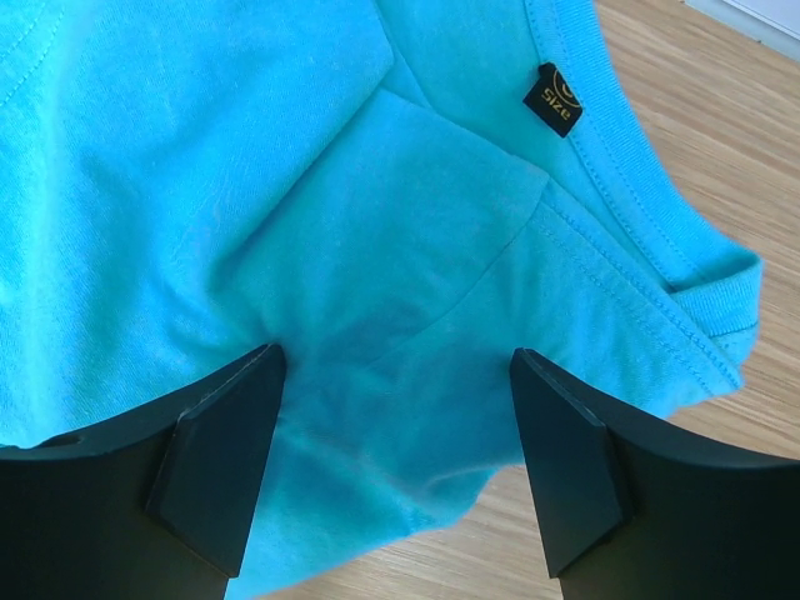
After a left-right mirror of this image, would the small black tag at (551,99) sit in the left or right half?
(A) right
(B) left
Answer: B
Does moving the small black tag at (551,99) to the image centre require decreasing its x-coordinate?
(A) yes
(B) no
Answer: A
